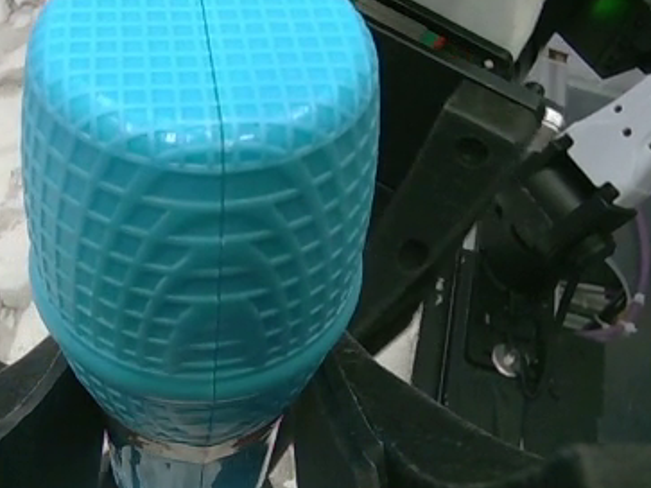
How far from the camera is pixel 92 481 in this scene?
0.124 metres

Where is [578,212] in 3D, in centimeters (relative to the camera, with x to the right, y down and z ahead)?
(17.2, -2.2, 50.7)

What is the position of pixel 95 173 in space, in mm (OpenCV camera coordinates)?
(-22, -7, 65)

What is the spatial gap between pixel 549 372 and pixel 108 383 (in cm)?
54.9

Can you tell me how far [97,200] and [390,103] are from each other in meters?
0.135

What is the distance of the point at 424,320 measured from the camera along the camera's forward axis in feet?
1.936

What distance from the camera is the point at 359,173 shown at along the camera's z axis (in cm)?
7.7

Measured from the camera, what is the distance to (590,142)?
505mm

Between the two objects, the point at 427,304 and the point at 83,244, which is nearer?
the point at 83,244

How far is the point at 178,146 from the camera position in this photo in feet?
0.205

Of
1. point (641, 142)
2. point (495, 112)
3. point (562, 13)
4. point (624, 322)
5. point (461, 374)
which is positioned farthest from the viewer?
point (624, 322)

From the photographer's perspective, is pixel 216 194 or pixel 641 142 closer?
pixel 216 194

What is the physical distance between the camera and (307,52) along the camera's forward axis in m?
0.071

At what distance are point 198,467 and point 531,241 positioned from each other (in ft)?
1.493

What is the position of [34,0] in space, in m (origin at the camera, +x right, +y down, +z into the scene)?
(-0.305, -0.256, 0.702)

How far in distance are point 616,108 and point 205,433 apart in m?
0.468

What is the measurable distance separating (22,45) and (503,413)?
55.5 cm

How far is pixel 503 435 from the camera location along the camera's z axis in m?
0.547

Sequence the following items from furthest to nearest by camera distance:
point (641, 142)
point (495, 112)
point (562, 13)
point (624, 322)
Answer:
point (624, 322) > point (641, 142) > point (562, 13) > point (495, 112)

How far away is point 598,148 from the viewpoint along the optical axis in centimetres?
50.3

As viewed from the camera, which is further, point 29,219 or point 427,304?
point 427,304

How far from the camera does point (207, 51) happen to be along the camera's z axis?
2.69 inches
